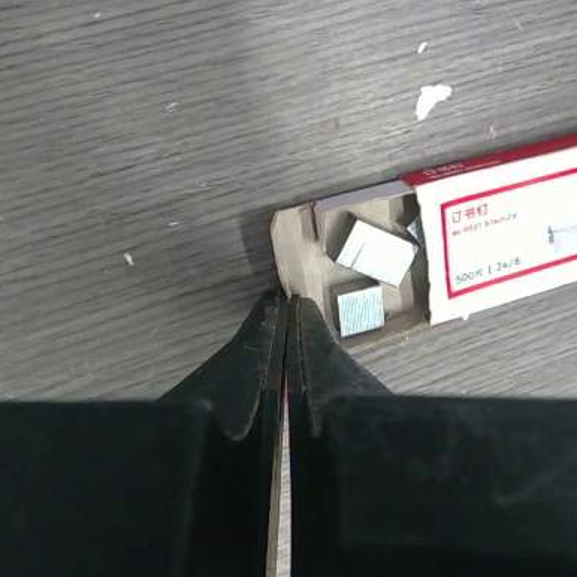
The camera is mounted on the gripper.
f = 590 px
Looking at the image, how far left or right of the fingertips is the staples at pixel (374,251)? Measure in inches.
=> 0.9 inches to the right, approximately.
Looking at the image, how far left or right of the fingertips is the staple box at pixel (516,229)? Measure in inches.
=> 2.4 inches to the right, approximately.
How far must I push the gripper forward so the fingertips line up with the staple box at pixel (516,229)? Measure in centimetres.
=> Approximately 1.6 centimetres.
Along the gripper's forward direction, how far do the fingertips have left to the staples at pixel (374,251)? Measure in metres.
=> Roughly 0.009 metres.
